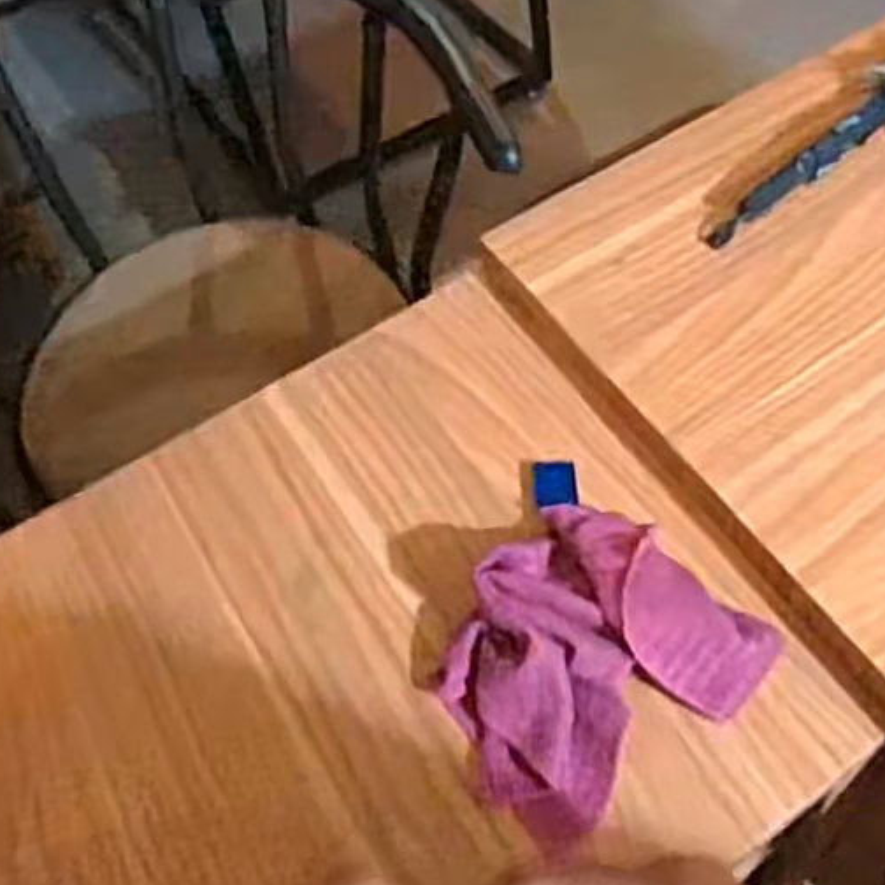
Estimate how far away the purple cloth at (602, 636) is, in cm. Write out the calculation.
Edges: (492, 804), (735, 607)
Physical size ≈ 16.7 cm
Size in the image = √((735 - 492)² + (804 - 607)²) = 313 px
Focal length ≈ 1120 px
Distance from the camera = focal length × physical size / size in the image = 1120 × 16.7 / 313 = 59.8 cm
